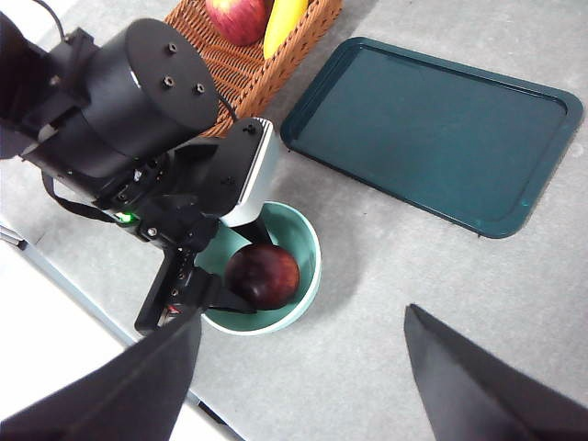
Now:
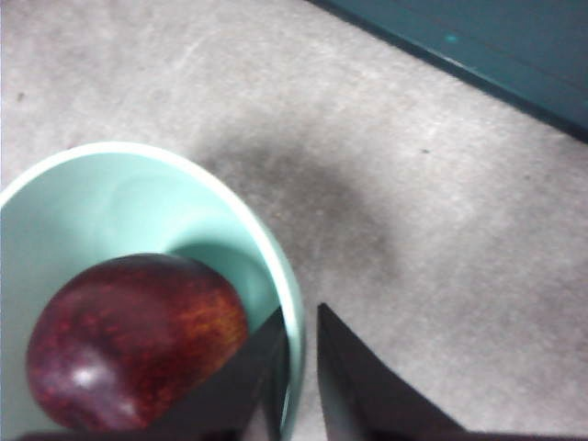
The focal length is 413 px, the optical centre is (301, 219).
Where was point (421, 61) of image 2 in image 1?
[362, 183]
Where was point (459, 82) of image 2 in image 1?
[376, 190]
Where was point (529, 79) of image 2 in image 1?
[398, 188]
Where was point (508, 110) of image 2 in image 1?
[393, 199]
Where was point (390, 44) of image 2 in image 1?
[351, 178]
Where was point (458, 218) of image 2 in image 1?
[377, 235]
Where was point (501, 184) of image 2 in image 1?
[391, 223]
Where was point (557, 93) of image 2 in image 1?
[407, 192]
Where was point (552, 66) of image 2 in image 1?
[406, 184]
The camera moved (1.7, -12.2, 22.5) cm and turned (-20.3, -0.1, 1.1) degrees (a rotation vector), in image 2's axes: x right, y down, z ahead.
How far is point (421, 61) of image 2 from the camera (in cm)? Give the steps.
Match in image 1: (362, 183)
Lens distortion: small
Corrected for the turn = (362, 183) rotated by (20.3, 0.1, -1.1) degrees = (367, 23)
Disparity in x = 367 - 421 = -54 px
Pixels from centre = 367 - 301 = 66 px
Depth = (focal length * move right - pixels from centre * move ahead) / disparity = (413 * 1.7 - 66 * 22.5) / (-54) = (702.1 - 1485) / (-54) = -782.9 / (-54) = 14.5 cm
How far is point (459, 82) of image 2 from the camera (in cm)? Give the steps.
Match in image 1: (376, 190)
Lens distortion: small
Corrected for the turn = (376, 190) rotated by (20.3, 0.1, -1.1) degrees = (382, 31)
Disparity in x = 382 - 459 = -77 px
Pixels from centre = 382 - 301 = 81 px
Depth = (focal length * move right - pixels from centre * move ahead) / disparity = (413 * 1.7 - 81 * 22.5) / (-77) = (702.1 - 1822.5) / (-77) = -1120.4 / (-77) = 14.6 cm
